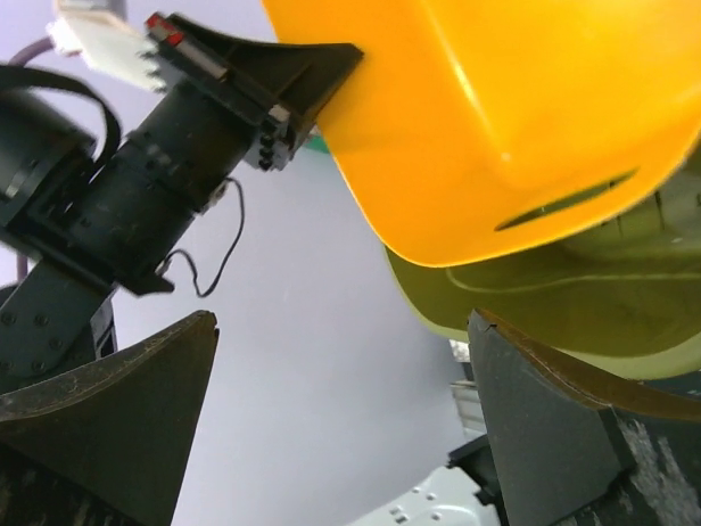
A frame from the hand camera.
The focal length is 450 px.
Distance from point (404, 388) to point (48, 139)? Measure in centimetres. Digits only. 55.8
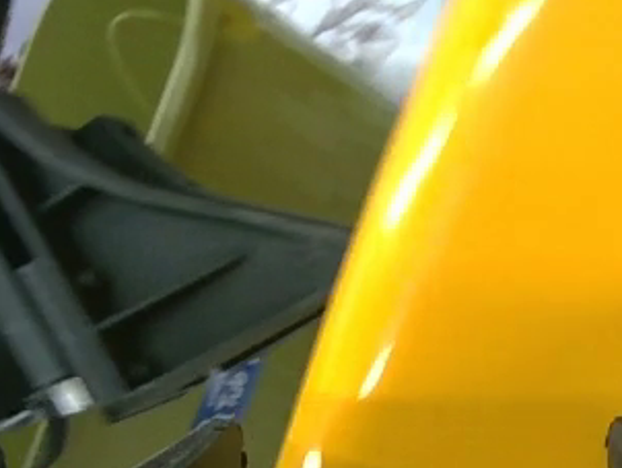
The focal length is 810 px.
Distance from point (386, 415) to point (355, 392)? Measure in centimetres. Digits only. 0.7
